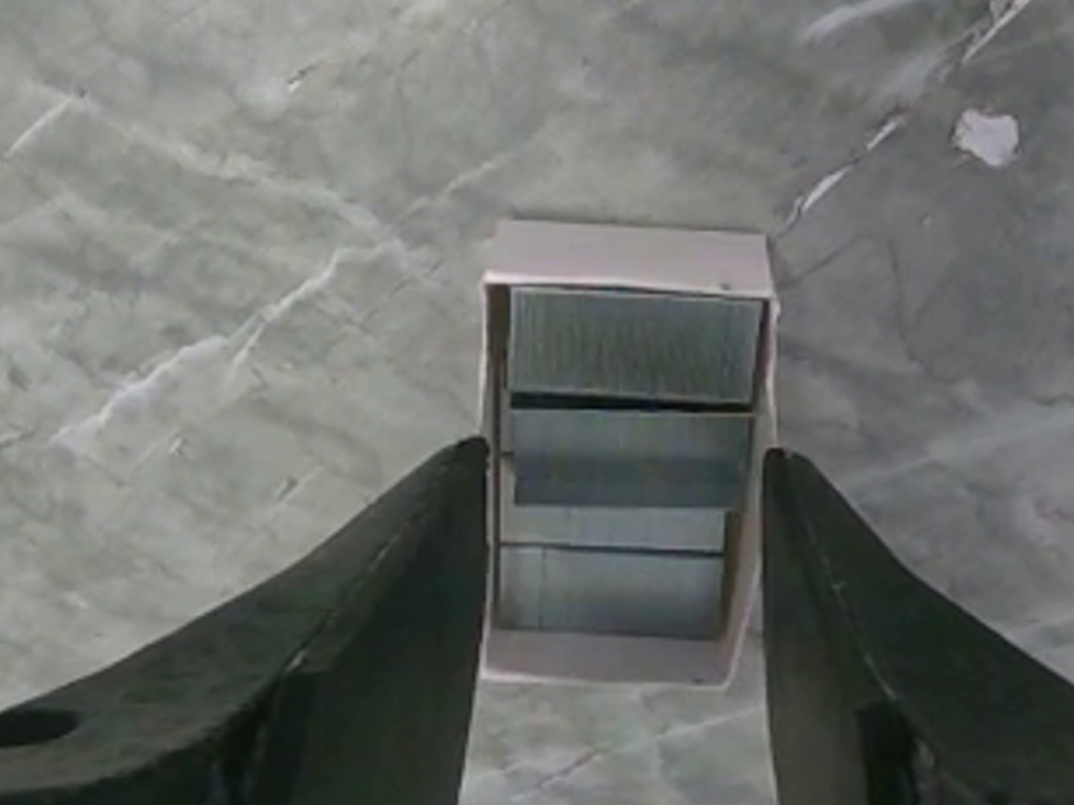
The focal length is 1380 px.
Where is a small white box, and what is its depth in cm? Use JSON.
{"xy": [676, 418], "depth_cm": 14.9}
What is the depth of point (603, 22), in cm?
14.3
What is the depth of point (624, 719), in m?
0.184
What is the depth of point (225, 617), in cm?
9.7
